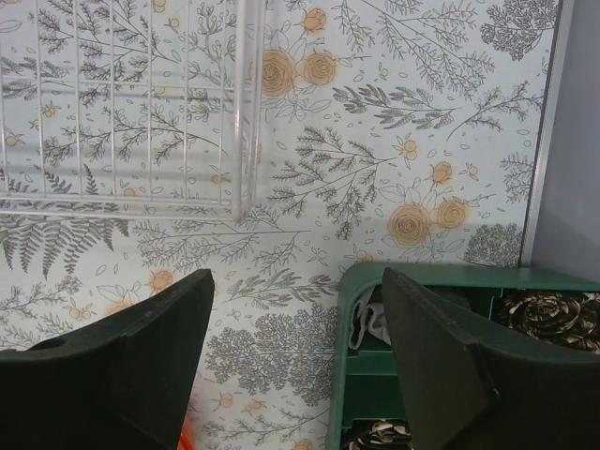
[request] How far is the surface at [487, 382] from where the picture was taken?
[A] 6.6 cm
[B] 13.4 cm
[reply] A
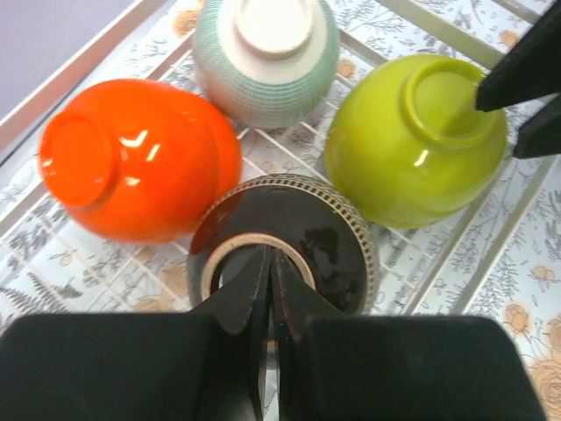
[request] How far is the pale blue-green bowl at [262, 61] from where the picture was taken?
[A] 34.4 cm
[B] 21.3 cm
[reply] B
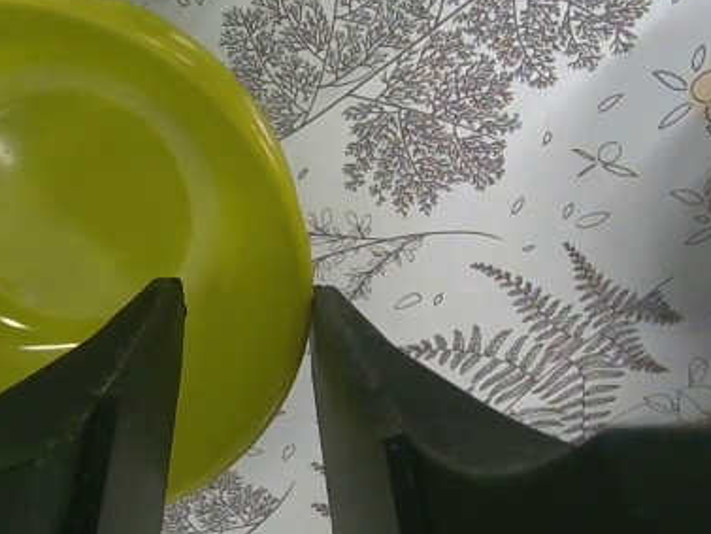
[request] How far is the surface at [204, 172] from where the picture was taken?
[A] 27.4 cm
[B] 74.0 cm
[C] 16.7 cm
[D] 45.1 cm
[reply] C
